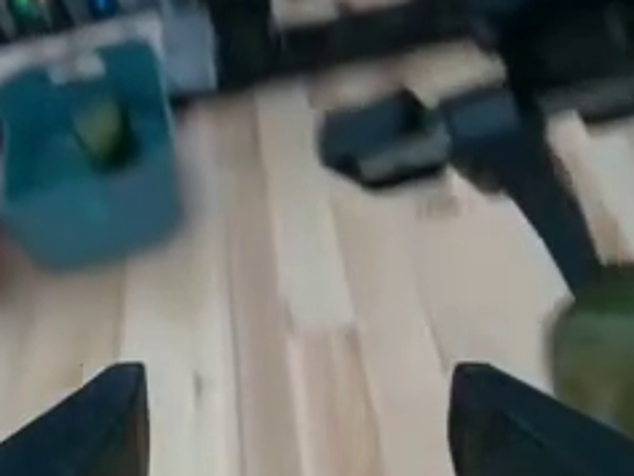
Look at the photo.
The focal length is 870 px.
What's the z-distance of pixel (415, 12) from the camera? 77.6 cm
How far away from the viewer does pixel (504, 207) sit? 60.9 cm
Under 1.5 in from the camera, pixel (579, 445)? no
